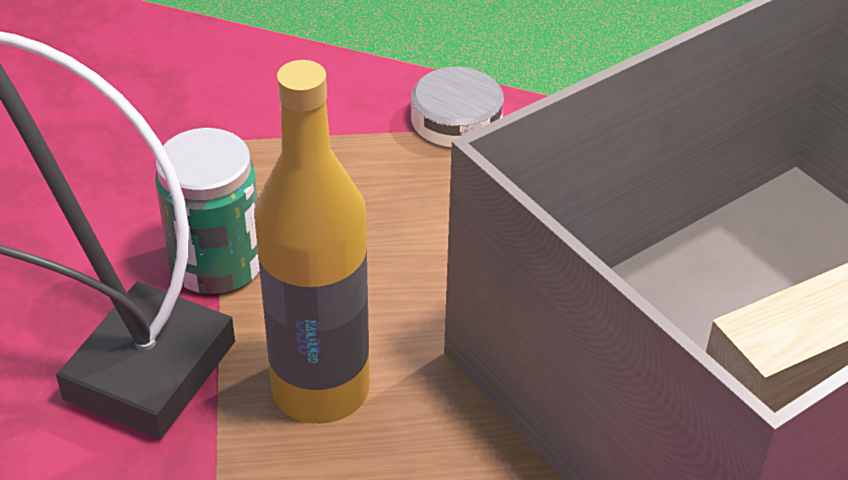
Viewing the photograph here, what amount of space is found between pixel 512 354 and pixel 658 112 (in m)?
0.224

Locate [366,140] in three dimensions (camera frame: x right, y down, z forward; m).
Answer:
(-0.053, -0.092, 1.274)

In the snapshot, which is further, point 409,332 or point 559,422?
point 409,332

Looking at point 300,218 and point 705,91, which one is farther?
point 705,91

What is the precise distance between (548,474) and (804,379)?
20.1cm

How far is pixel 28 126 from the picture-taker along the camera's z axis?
0.920 m

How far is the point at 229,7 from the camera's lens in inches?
108.89

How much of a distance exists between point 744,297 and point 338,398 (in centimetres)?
35.3

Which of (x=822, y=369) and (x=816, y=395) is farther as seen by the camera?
(x=822, y=369)

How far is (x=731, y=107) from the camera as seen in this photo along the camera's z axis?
44.06 inches

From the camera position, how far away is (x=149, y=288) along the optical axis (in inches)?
42.94

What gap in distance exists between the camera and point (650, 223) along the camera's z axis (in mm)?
1151

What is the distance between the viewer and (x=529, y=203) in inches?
35.15

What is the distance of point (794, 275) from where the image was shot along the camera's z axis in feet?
3.781

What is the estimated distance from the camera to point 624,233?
3.723 ft

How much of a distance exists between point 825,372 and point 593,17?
1820 mm

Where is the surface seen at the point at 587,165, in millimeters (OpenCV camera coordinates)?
(124, -56, 1041)
